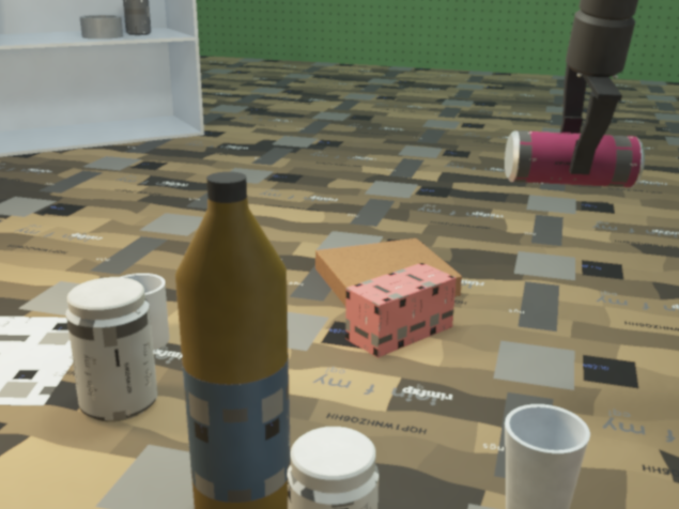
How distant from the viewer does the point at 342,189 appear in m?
1.60

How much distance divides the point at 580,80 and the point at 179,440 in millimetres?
559

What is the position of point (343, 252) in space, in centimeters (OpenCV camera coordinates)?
(0.7, -0.2, 119.0)

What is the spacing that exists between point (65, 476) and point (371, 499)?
35.8 cm

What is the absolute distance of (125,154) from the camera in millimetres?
1846

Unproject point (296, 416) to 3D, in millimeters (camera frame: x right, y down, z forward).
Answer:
(-46, 176, 836)

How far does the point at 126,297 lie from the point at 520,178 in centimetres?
42.3

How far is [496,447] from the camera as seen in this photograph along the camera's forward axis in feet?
2.58

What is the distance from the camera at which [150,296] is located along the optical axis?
94.3cm

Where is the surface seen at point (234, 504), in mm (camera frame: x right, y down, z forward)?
(-88, 210, 649)

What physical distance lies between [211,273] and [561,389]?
49.1 cm

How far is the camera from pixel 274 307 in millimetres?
600

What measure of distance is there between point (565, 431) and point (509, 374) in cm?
26.2

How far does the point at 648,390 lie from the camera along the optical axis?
88.5cm

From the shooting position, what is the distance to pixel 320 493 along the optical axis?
516mm

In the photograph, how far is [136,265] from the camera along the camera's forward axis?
1221 millimetres

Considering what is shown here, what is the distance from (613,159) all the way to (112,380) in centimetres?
56.0

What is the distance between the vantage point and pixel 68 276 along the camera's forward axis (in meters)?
1.18
